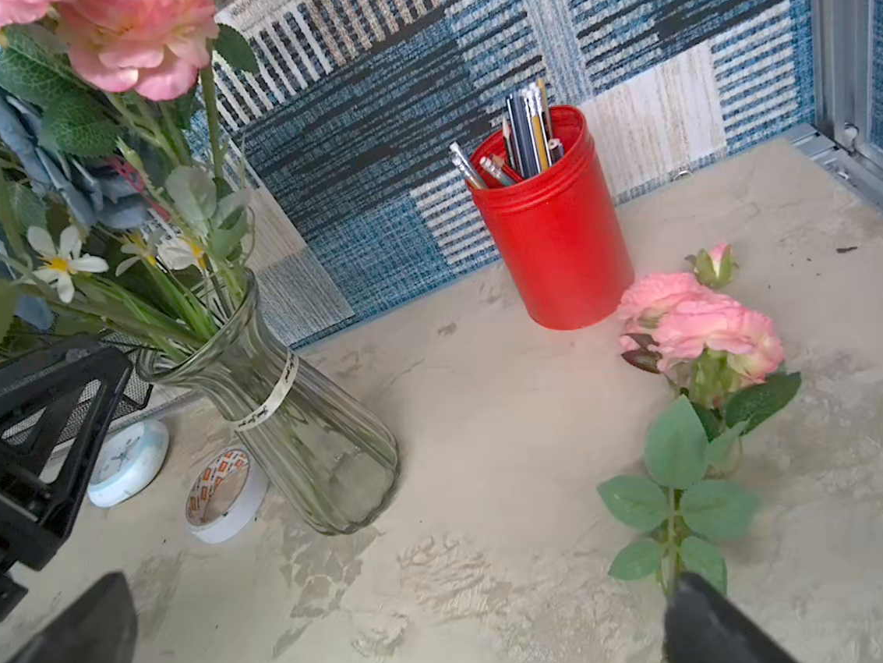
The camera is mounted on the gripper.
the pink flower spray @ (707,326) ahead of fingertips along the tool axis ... 24.5 cm
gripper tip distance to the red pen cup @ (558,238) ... 36.9 cm
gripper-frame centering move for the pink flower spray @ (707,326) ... right by 18.8 cm, down by 7.5 cm
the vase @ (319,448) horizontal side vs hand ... left
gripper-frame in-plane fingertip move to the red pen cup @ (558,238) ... right by 11.1 cm, down by 5.3 cm
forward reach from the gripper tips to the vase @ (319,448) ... 25.5 cm
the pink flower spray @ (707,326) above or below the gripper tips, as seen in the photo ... above
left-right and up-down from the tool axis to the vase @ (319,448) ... left by 7.9 cm, down by 17.9 cm
